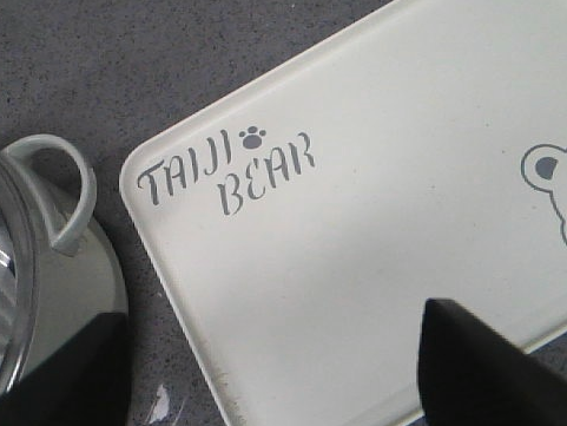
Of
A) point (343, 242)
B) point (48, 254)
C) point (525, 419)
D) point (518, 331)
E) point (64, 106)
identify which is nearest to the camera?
point (525, 419)

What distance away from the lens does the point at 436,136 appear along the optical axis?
42.6 centimetres

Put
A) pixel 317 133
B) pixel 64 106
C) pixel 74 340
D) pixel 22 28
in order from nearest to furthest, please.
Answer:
pixel 74 340 < pixel 317 133 < pixel 64 106 < pixel 22 28

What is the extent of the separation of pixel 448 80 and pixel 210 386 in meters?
0.278

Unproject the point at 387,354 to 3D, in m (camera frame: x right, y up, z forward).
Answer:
(0.067, -0.091, 0.382)

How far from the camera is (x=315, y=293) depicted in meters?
0.403

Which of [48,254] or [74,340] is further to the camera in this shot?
[48,254]

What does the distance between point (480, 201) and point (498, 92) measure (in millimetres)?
86

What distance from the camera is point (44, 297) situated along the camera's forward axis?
296 millimetres

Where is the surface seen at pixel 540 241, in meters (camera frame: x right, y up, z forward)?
(0.169, -0.019, 0.390)

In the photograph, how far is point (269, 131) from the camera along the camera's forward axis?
450 millimetres

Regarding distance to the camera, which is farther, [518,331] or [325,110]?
[325,110]

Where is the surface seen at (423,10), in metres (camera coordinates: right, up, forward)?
(0.111, 0.160, 0.460)

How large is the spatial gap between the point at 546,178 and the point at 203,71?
0.276 metres

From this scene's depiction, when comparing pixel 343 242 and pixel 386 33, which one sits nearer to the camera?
pixel 343 242

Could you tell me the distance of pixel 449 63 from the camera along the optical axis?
1.453ft

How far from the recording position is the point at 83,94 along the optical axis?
0.496 m

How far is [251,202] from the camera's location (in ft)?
1.423

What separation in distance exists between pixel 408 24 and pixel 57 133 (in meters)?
0.301

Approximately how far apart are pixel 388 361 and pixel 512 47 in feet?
0.817

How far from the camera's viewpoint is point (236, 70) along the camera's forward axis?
47.9 centimetres

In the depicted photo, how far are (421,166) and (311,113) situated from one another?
0.305 feet

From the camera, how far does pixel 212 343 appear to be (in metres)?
0.402
